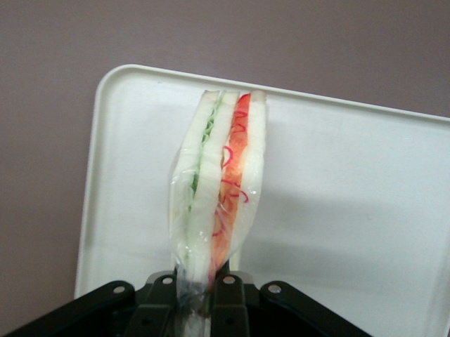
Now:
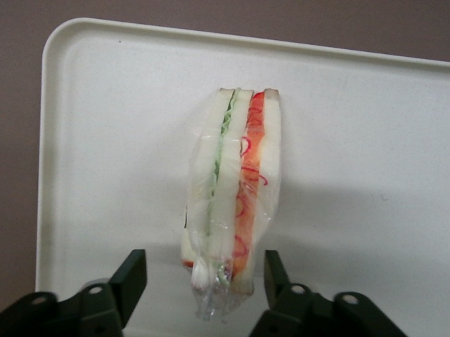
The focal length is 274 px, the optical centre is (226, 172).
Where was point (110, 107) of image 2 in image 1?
[148, 135]
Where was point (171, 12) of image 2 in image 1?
[202, 61]
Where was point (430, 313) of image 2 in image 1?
[404, 314]
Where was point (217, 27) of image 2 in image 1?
[239, 75]
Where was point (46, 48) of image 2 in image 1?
[99, 86]
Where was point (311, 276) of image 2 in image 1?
[308, 280]
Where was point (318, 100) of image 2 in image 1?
[319, 137]
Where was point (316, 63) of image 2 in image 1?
[317, 108]
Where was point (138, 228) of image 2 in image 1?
[166, 236]
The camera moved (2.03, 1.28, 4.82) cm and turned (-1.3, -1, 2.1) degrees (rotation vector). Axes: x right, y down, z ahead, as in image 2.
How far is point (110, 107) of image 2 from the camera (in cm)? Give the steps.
Match in image 1: (148, 135)
Lens distortion: small
Without the rotation = (148, 135) rotated by (1.3, 1, -2.1) degrees = (151, 132)
Shift in x = 151 − 110 = 41 px
Pixels from centre = 151 − 226 = -75 px
Depth = (focal length × move right − pixels from centre × move ahead) ÷ shift = (274 × 2.03 − (-75) × 4.82) ÷ 41 = (556.22 − (-361.5)) ÷ 41 = 917.72 ÷ 41 = 22.4 cm
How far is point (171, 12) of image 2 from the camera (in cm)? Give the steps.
Match in image 1: (202, 61)
Lens distortion: small
Without the rotation = (202, 61) rotated by (1.3, 1, -2.1) degrees = (202, 55)
Shift in y = 55 − 12 = 43 px
Pixels from centre = 55 − 172 = -117 px
Depth = (focal length × move down − pixels from centre × move ahead) ÷ shift = (274 × 1.28 − (-117) × 4.82) ÷ 43 = (350.72 − (-563.94)) ÷ 43 = 914.66 ÷ 43 = 21.3 cm
